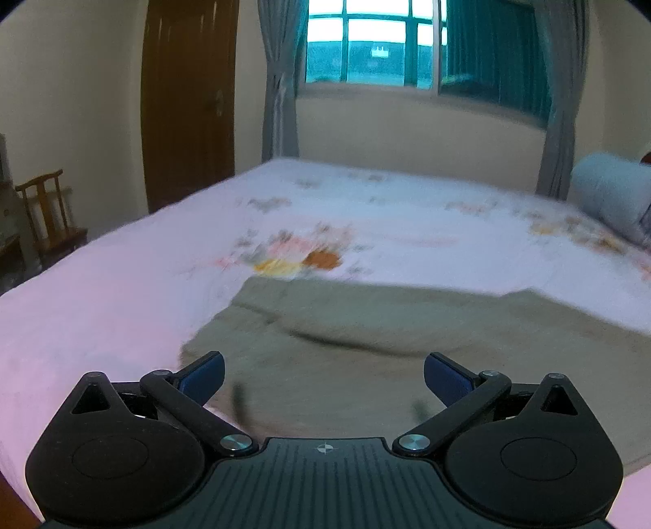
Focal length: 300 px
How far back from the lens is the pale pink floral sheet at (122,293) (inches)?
12.3 inches.
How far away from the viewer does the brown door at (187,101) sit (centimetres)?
163.9 centimetres.
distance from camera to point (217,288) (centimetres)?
34.4 centimetres.
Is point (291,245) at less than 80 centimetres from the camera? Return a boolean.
True
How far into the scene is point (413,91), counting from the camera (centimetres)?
146.2 centimetres.
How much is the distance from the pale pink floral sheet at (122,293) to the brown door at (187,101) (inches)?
76.0 inches.
